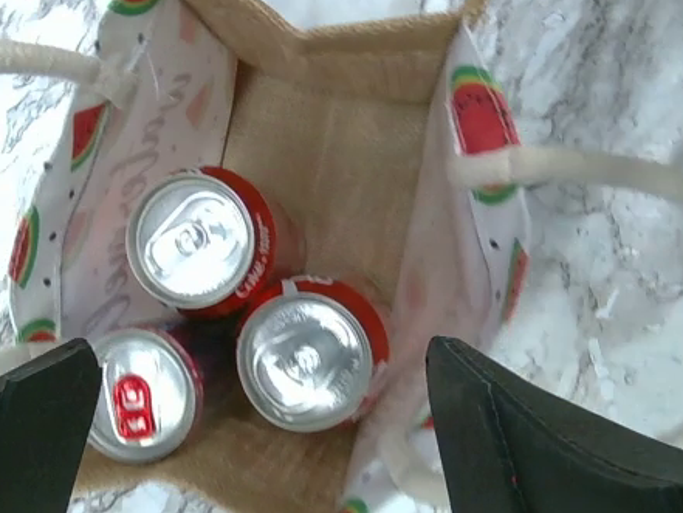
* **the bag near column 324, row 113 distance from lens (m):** 0.35
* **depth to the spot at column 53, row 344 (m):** 0.23
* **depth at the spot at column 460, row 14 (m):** 0.19
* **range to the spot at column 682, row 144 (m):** 0.33
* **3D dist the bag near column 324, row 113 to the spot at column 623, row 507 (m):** 0.30
